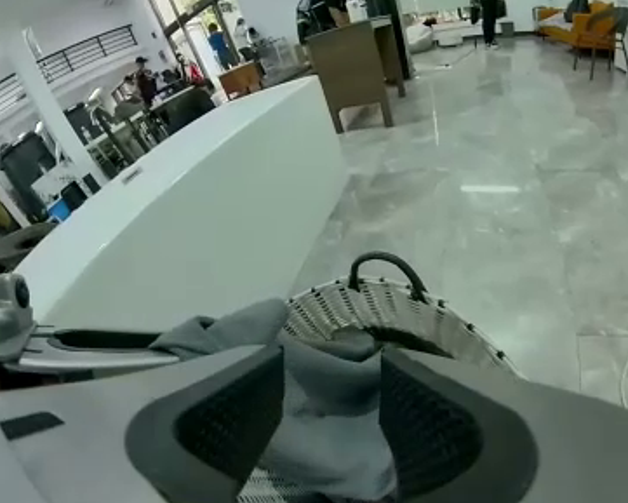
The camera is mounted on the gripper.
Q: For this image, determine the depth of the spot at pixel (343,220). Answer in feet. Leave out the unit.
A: 4
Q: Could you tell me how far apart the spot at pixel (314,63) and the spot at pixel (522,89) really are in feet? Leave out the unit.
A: 5
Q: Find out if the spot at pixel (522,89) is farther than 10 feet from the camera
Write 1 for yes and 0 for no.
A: 0
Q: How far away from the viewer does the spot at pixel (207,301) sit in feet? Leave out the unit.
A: 2
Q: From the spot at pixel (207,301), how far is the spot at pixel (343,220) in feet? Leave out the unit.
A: 2
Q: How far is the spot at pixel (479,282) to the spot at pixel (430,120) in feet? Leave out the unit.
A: 4
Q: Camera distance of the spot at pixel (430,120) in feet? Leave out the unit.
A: 5
